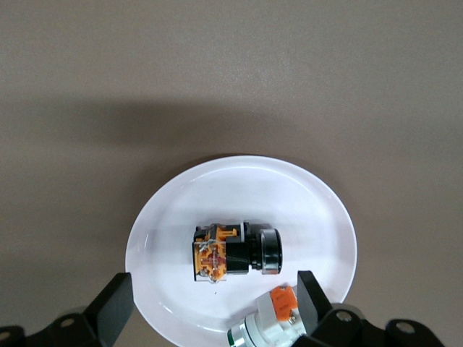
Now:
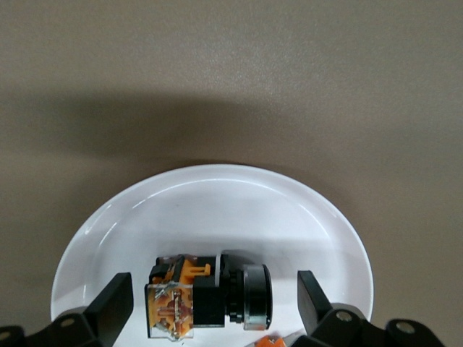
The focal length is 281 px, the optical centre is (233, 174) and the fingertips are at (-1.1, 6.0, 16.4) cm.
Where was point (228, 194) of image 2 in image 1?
[248, 178]
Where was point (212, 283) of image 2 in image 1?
[239, 240]
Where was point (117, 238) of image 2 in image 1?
[168, 213]
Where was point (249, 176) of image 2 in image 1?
[263, 163]
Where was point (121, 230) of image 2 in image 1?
[171, 206]
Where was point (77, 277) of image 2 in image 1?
[141, 241]
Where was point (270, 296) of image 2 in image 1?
[281, 250]
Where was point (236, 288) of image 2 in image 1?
[256, 244]
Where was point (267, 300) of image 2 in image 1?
[278, 252]
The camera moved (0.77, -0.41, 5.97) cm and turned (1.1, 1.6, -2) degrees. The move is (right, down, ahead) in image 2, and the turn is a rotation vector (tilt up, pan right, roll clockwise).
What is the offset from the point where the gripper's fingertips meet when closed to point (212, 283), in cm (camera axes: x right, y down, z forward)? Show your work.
Same point in image 1: (239, 240)
Lens distortion: small
Without the rotation = (239, 240) rotated by (-1.1, -1.6, 2) degrees = (229, 246)
Parallax in y = 246 - 283 = -37 px
Pixels from centre = 246 - 174 = 72 px
Depth = (focal length * move down - pixels from centre * move ahead) / parallax = (281 * (-0.41) - 72 * 5.97) / (-37) = (-115.21 - 429.84) / (-37) = -545.05 / (-37) = 14.7 cm
Right of the camera = (x - centre x) * depth / focal length = (212 - 233) * 14.7 / 281 = -1.1 cm
Down from the camera = (y - centre y) * depth / focal length = (283 - 174) * 14.7 / 281 = 5.7 cm
From the fingertips = (right, down, depth) - fingertips = (-1.1, 5.7, 14.7) - (-1.1, 6.0, 16.4) = (0.0, -0.3, -1.7) cm
Between the fingers? yes
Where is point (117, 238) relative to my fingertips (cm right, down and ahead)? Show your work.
Same point in image 1: (168, 213)
Lens distortion: small
Without the rotation = (168, 213) rotated by (-1.1, -1.6, 2) degrees = (158, 216)
Parallax in x = 158 - 117 = 41 px
Pixels from centre = 158 - 233 = -75 px
Depth = (focal length * move right - pixels from centre * move ahead) / parallax = (281 * 0.77 - (-75) * 5.97) / 41 = (216.37 - (-447.75)) / 41 = 664.12 / 41 = 16.2 cm
Right of the camera = (x - centre x) * depth / focal length = (117 - 233) * 16.2 / 281 = -6.7 cm
Down from the camera = (y - centre y) * depth / focal length = (238 - 174) * 16.2 / 281 = 3.7 cm
From the fingertips = (right, down, depth) - fingertips = (-6.7, 3.7, 16.2) - (-1.1, 6.0, 16.4) = (-5.6, -2.3, -0.2) cm
Between the fingers? no
